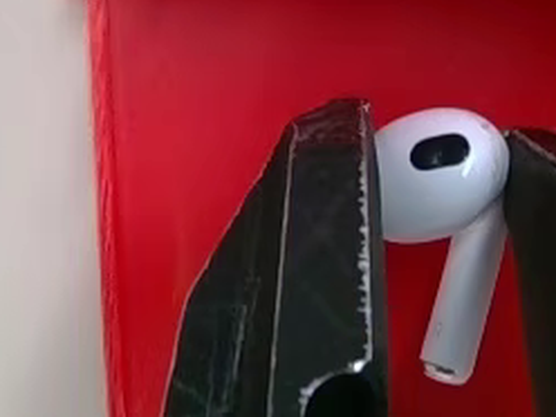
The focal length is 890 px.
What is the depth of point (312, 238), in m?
0.071
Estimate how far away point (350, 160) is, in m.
0.083
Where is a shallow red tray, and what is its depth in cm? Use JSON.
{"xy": [196, 32], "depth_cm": 11.1}
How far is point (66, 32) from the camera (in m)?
0.109
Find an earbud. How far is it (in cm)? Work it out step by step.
Pixel: (440, 155)
Edges: (438, 108), (461, 383)
Size in the image = √((461 − 438)² + (383 − 108)²) = 276 px
Actual size ≈ 3.2 cm
Distance = focal length × actual size / size in the image = 890 × 3.2 / 276 = 10.3 cm
